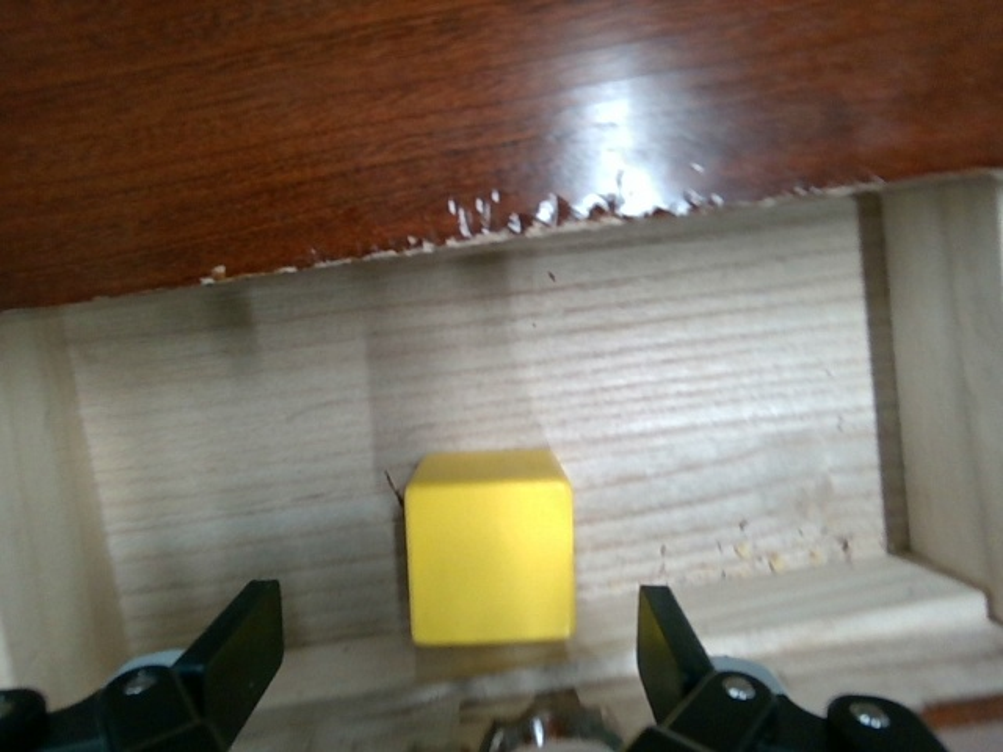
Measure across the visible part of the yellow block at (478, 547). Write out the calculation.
True span ~ 4.8 cm
Endpoints: (408, 551), (573, 543)
Apparent span = sqrt((573 - 408)**2 + (551 - 543)**2) = 165 px
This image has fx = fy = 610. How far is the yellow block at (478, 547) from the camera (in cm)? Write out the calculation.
Distance from the camera = focal length * true span / apparent span = 610 * 4.8 / 165 = 17.7 cm
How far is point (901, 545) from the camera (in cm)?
23.2
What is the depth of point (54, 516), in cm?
19.8
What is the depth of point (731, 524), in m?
0.228
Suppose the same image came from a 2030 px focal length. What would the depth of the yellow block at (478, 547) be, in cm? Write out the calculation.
Distance from the camera = focal length * true span / apparent span = 2030 * 4.8 / 165 = 59.1 cm
